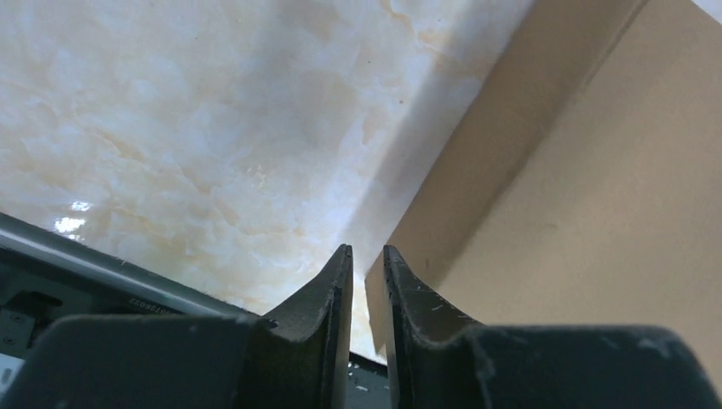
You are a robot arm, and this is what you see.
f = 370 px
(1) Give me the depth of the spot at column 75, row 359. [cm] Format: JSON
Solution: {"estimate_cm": 3.1}
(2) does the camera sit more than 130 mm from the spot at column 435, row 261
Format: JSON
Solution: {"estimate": true}
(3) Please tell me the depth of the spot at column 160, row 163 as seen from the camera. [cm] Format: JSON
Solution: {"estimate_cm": 18.7}
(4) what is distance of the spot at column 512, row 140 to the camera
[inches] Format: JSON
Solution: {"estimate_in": 5.9}
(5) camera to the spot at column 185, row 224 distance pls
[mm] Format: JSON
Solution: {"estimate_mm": 205}
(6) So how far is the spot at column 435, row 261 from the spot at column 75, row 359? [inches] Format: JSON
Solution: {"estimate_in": 5.8}
